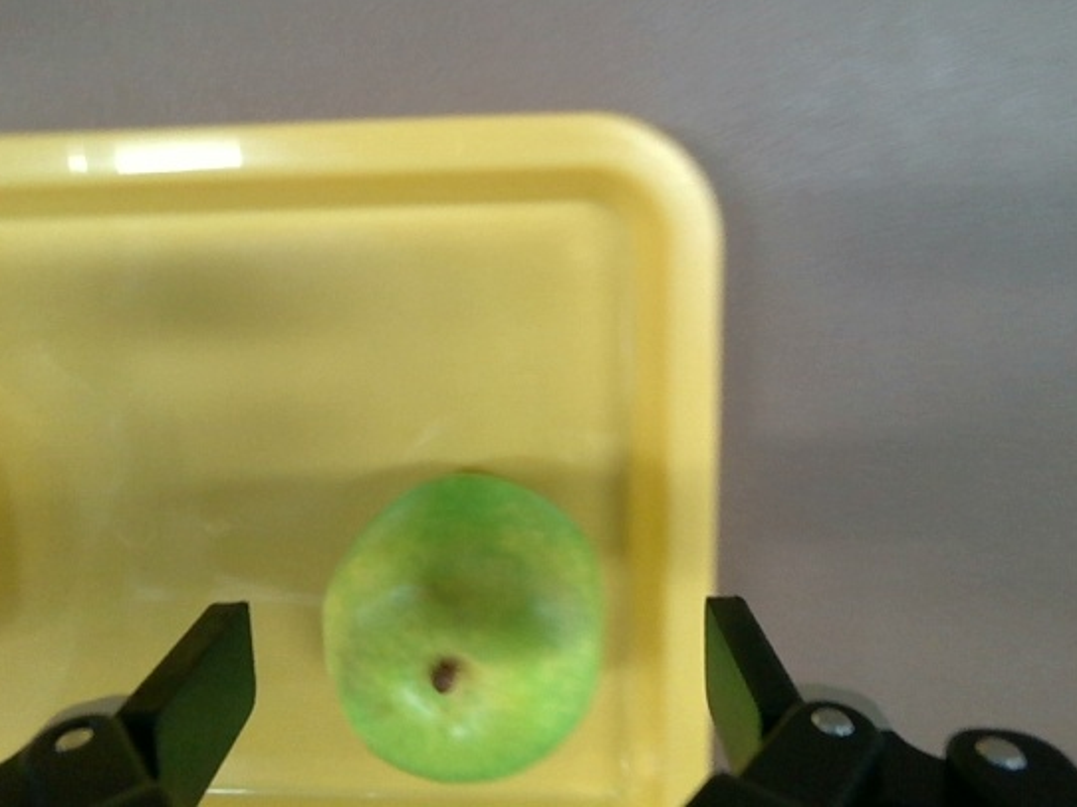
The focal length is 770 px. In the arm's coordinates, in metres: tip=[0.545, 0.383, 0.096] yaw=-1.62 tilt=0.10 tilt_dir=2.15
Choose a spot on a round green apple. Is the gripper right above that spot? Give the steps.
Round green apple: at (461, 607)
Spot straight below the gripper: (505, 514)
Offset right in the picture ≈ -0.009 m
Offset up in the picture ≈ -0.016 m
Picture right, in the arm's axes = (cos(yaw), sin(yaw)) = (cos(-1.62), sin(-1.62)) = (-0.049, -0.999)
Picture up, in the arm's axes = (-sin(yaw), cos(yaw)) = (0.999, -0.049)
Move = offset right · picture right + offset up · picture up = -0.009 · (-0.049, -0.999) + (-0.016) · (0.999, -0.049) = (-0.016, 0.010) m
Goal = tip + move = (0.545, 0.383) + (-0.016, 0.010) = (0.529, 0.393) m
Length of the move = √((-0.016)² + 0.010²) = 0.019 m
Lined up (within 0.02 m)? 0.019 < 0.02, so yes
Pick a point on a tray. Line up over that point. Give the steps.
Tray: at (183, 349)
Spot straight below the gripper: (505, 514)
Offset right in the picture ≈ -0.111 m
Offset up in the picture ≈ 0.040 m
Picture right, in the arm's axes = (cos(yaw), sin(yaw)) = (cos(-1.62), sin(-1.62)) = (-0.049, -0.999)
Picture up, in the arm's axes = (-sin(yaw), cos(yaw)) = (0.999, -0.049)
Move = offset right · picture right + offset up · picture up = -0.111 · (-0.049, -0.999) + 0.040 · (0.999, -0.049) = (0.045, 0.109) m
Goal = tip + move = (0.545, 0.383) + (0.045, 0.109) = (0.590, 0.492) m
Length of the move = √(0.045² + 0.109²) = 0.118 m
Already lined up (within 0.02 m)? 0.118 ≥ 0.02, so no
